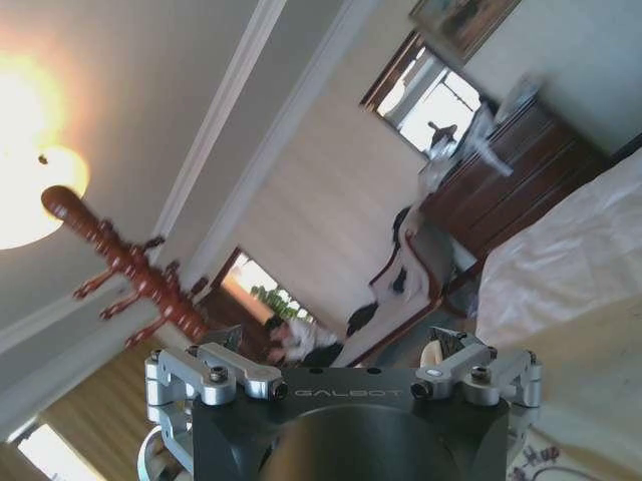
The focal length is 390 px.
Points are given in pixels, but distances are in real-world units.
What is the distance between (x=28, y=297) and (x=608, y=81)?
4.610 metres

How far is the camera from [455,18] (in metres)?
3.043

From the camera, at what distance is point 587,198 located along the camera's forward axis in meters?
1.372

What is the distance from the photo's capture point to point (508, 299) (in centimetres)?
129.8

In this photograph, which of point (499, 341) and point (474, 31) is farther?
point (474, 31)

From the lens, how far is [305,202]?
4332 millimetres

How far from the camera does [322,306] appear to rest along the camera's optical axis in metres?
4.829

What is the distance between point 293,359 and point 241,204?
192.4 centimetres

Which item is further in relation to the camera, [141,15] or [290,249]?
[290,249]

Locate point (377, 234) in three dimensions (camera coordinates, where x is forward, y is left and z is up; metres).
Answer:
(4.112, -0.635, 0.092)

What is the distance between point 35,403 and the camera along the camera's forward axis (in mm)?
3879

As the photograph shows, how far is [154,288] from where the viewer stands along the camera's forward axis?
98.6 centimetres

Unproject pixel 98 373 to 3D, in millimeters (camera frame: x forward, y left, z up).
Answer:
(4768, 2669, -1588)

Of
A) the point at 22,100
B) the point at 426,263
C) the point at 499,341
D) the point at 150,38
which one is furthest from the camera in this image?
the point at 426,263

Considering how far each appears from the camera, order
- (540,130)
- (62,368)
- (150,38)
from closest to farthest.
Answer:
(150,38), (540,130), (62,368)

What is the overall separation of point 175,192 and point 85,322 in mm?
1691

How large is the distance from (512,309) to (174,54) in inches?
88.69

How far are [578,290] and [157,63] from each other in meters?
2.335

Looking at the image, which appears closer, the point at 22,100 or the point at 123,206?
the point at 22,100

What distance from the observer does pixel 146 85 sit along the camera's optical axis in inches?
91.60

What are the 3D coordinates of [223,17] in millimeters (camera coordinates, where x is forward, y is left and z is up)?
(2416, 581, 1407)

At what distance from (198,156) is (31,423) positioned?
11.639 feet

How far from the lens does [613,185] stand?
4.241 feet
